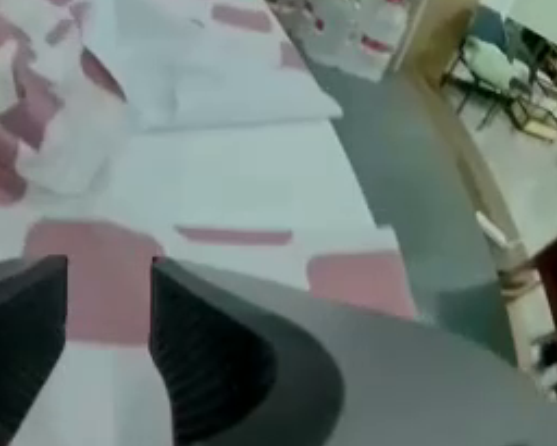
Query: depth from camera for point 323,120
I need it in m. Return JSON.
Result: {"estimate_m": 0.326}
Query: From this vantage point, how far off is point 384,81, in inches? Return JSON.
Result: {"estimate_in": 80.2}
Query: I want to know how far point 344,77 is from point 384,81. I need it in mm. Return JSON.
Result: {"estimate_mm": 293}
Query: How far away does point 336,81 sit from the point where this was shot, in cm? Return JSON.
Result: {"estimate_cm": 185.2}
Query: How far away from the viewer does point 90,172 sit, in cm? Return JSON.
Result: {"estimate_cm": 19.7}
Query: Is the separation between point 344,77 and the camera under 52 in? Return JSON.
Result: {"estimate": false}
